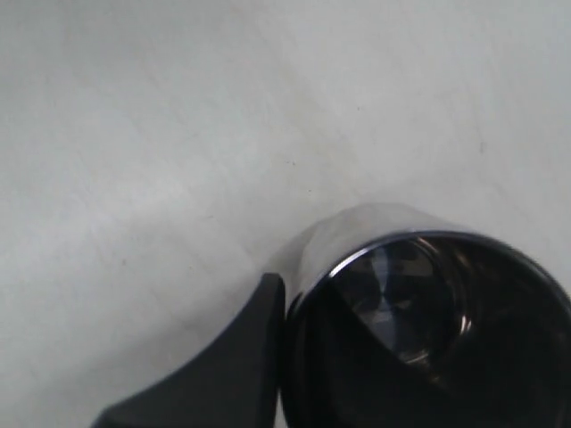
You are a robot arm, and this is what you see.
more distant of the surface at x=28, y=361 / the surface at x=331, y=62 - the surface at x=331, y=62
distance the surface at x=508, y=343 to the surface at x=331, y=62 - 0.129 m
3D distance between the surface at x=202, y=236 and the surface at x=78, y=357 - 0.061 m
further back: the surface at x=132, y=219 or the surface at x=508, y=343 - the surface at x=132, y=219
